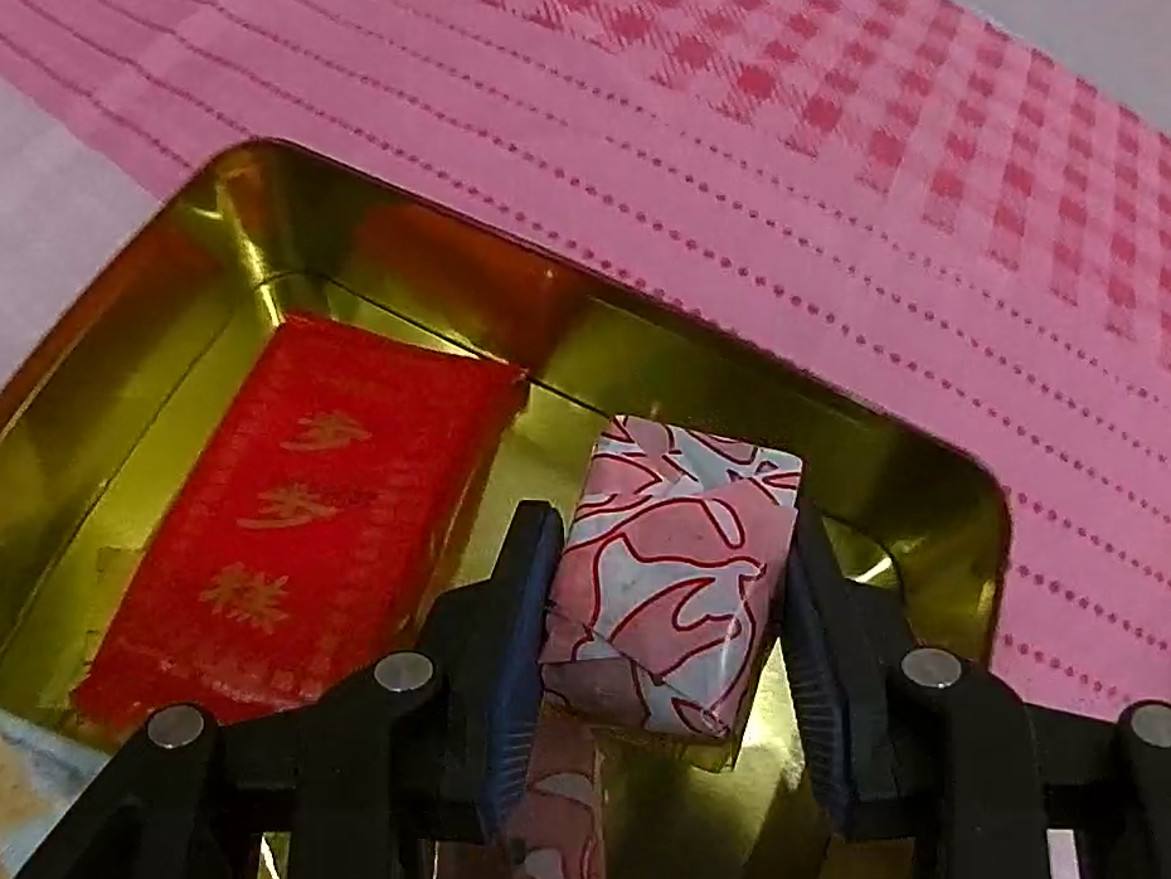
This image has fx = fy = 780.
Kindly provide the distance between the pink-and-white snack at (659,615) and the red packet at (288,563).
0.071m
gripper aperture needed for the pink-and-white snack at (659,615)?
0.030m
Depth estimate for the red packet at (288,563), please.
0.122m
